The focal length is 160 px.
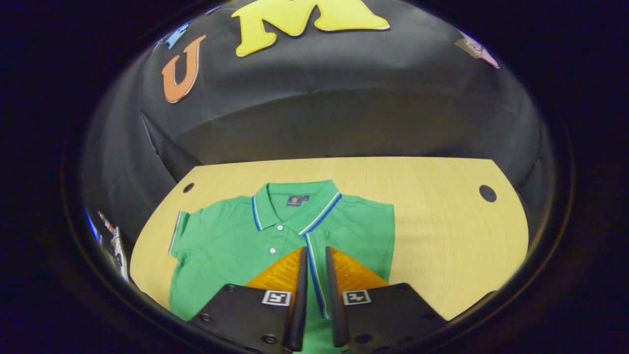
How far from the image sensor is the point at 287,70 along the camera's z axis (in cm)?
24.4

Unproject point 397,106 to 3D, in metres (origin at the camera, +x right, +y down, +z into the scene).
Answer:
(0.170, -0.174, 0.257)

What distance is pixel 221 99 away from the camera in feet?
1.024

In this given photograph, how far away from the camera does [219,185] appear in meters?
0.390

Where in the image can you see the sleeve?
[178, 232]

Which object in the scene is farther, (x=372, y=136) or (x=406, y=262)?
(x=372, y=136)

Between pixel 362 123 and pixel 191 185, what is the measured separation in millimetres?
573

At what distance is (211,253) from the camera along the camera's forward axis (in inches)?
8.35

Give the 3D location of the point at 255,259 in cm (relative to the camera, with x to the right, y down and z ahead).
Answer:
(-9.2, 13.6, 20.1)

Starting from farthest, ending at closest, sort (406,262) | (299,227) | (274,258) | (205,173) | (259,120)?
(205,173)
(259,120)
(299,227)
(274,258)
(406,262)

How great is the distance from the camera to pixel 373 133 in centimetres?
32.2

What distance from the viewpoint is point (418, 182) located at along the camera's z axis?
271mm

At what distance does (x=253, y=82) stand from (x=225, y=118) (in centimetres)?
14.7

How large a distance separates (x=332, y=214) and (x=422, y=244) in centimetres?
15.6

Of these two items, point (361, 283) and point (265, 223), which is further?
point (265, 223)

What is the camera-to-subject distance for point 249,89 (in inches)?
11.32

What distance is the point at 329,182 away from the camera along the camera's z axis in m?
0.307

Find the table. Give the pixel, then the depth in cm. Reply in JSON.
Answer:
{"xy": [442, 231], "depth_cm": 17.5}
